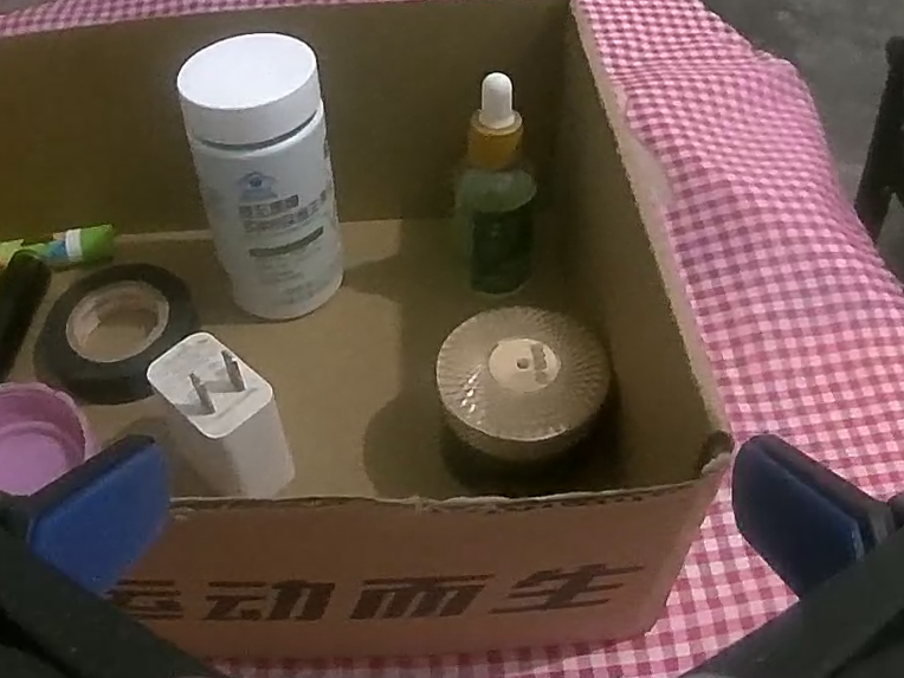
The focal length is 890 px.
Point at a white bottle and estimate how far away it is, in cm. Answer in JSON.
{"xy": [262, 170], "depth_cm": 30.1}
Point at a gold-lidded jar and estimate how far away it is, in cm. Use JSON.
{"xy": [521, 395], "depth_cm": 27.1}
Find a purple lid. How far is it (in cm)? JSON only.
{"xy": [2, 436], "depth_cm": 29.8}
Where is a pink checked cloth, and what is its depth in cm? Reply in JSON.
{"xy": [792, 325], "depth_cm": 34.1}
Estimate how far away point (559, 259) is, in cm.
36.7
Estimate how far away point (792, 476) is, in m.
0.106
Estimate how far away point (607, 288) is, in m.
0.282
